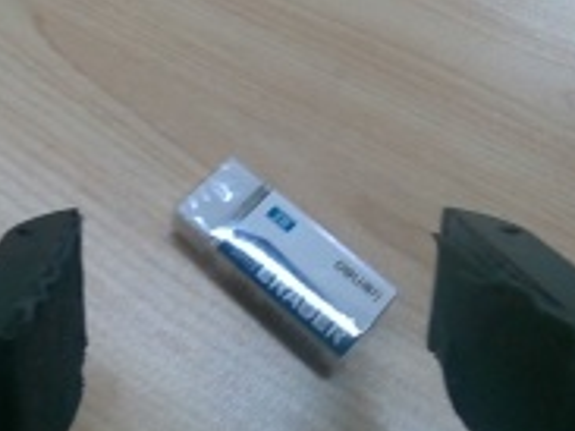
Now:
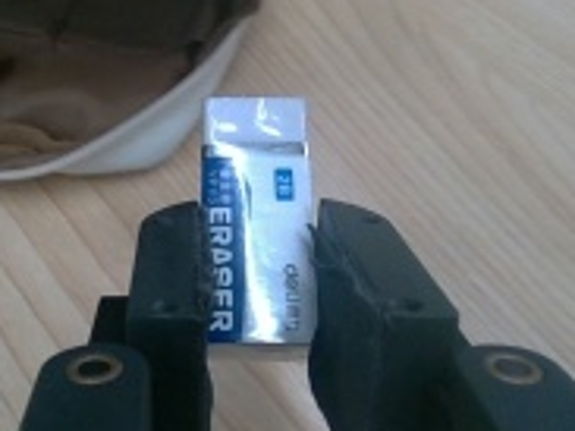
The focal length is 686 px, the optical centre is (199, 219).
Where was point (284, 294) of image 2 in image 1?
moved
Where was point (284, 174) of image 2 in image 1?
moved
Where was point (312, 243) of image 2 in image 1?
on the gripper
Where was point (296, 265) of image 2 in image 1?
moved
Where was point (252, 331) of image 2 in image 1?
moved
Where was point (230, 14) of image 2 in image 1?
out of view
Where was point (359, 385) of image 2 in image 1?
on the gripper
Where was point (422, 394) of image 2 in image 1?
on the gripper
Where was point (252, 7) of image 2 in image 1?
out of view
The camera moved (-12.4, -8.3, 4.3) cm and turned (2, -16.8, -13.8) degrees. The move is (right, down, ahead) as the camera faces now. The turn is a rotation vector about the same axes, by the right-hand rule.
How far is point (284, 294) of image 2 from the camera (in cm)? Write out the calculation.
Match in image 1: it moved, so can't triangulate
Estimated depth: about 9.2 cm
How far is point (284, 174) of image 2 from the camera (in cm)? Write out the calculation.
Match in image 1: it moved, so can't triangulate
Estimated depth: about 9.9 cm
